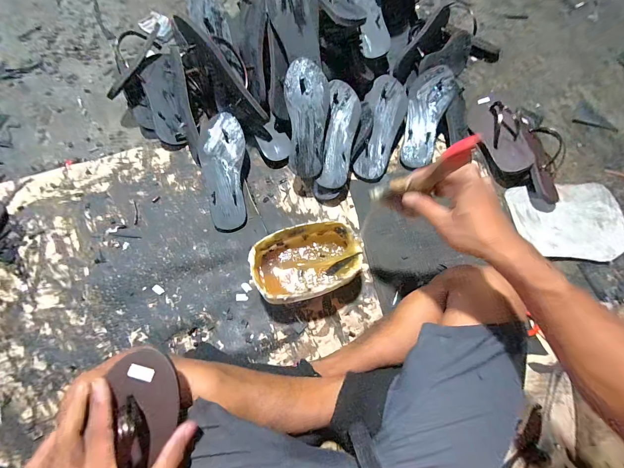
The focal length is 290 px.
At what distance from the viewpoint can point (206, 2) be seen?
56.8 centimetres

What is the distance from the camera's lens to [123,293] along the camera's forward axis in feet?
1.859

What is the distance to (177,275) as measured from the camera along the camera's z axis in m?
0.585

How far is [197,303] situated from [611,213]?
90.1 centimetres

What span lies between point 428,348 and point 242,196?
456mm

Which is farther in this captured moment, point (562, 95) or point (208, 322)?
point (562, 95)

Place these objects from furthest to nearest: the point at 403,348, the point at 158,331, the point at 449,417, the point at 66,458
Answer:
the point at 158,331 > the point at 403,348 > the point at 449,417 > the point at 66,458

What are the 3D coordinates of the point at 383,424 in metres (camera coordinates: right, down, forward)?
(0.104, 0.275, 0.419)

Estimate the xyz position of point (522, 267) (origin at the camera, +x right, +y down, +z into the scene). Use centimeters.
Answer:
(21.8, 3.5, 30.1)

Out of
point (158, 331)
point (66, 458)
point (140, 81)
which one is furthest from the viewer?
point (140, 81)

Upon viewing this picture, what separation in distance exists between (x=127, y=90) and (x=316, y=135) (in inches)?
18.94

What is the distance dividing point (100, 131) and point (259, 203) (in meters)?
0.439

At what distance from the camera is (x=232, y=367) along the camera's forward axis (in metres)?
0.425

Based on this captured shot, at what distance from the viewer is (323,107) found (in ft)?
1.920

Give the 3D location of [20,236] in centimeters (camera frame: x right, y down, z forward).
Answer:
(-60.7, 0.6, 60.4)

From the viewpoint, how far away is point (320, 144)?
0.593m

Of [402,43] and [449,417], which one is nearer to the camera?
[449,417]

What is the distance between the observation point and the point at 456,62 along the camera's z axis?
0.675 metres

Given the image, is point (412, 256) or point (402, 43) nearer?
point (412, 256)

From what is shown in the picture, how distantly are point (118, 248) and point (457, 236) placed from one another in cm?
62.8

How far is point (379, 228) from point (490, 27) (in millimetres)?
735

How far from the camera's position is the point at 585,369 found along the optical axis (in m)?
0.285

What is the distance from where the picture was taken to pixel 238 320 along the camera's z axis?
562 millimetres
